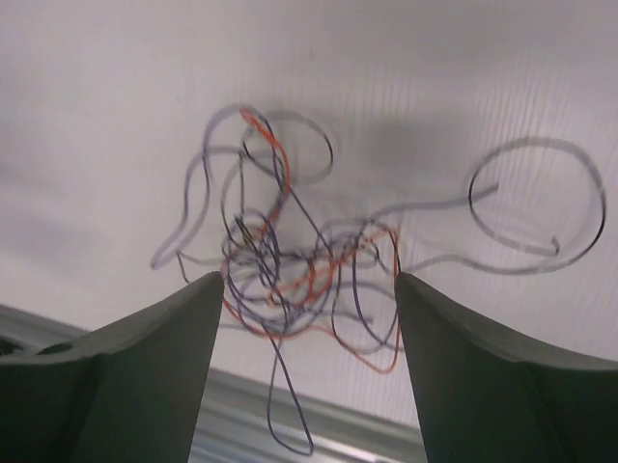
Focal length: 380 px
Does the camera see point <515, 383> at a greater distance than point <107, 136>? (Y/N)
N
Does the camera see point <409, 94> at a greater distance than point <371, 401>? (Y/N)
N
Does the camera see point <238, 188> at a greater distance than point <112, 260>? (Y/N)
N
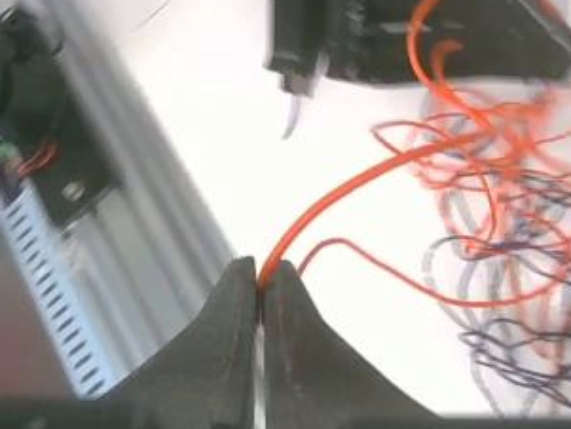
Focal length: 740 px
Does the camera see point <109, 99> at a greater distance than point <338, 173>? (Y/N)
Y
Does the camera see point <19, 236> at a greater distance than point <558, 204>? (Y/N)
Y
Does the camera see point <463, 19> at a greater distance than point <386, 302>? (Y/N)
N
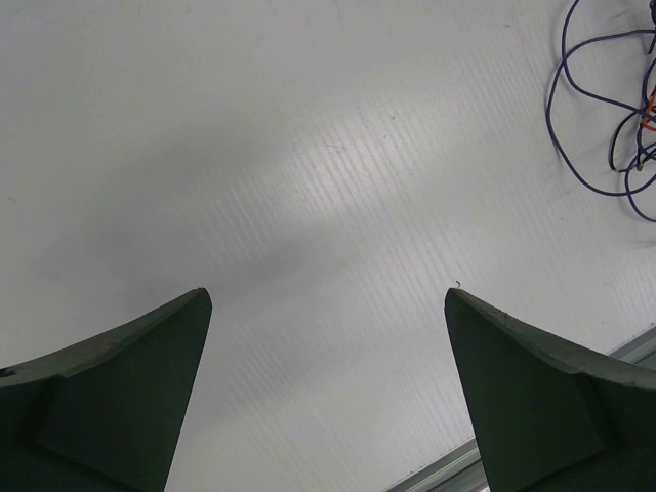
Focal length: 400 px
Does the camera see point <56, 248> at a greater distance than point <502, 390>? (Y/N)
Y
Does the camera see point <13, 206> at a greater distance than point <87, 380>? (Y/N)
Y
